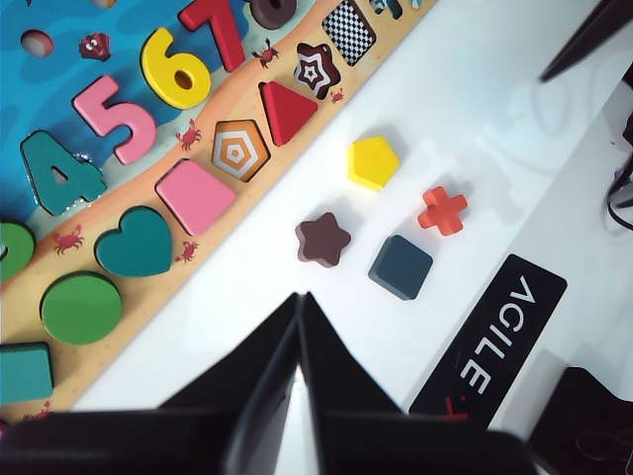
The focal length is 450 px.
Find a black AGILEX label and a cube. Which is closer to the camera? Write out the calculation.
Black AGILEX label: at (490, 337), depth ≈ 35.1 cm
Cube: at (401, 265), depth ≈ 28.2 cm
Depths: 28.2 < 35.1
Closer: cube
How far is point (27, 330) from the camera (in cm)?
20.8
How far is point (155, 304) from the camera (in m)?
0.24
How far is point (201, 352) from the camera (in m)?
0.24
